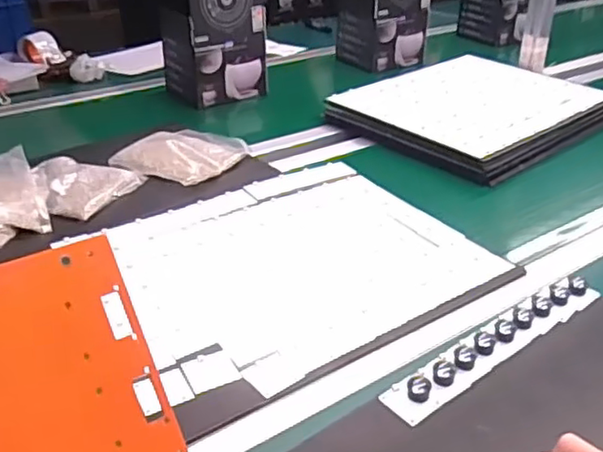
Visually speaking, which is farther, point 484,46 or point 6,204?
point 484,46

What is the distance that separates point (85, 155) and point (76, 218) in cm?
32.5

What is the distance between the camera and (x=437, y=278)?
77.8cm

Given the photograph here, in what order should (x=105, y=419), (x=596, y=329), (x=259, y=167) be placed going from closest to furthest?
(x=105, y=419), (x=596, y=329), (x=259, y=167)

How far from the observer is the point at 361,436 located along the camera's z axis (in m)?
0.56

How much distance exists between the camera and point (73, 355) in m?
0.42

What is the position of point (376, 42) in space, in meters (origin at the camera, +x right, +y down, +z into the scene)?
(0.177, -0.429, 1.473)

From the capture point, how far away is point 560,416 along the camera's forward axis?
600mm

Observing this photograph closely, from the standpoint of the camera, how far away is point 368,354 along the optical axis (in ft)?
2.13

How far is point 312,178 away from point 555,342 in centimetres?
44.1

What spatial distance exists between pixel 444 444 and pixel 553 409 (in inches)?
5.00

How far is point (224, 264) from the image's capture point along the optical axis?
0.78m

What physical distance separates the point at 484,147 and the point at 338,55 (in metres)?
0.66

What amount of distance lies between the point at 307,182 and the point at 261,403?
44.6 centimetres

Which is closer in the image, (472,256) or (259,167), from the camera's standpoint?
(472,256)

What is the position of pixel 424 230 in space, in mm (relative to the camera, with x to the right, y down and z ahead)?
(166, 5, 861)

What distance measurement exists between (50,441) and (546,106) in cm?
105.0

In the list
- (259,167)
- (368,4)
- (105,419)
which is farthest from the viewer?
(368,4)

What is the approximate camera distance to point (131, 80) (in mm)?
1468

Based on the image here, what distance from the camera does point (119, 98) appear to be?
135.4 centimetres

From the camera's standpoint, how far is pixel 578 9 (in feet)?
7.50

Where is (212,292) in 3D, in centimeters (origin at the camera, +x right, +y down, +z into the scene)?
(-10.3, 7.6, 73.4)

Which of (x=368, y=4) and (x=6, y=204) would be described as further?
(x=368, y=4)
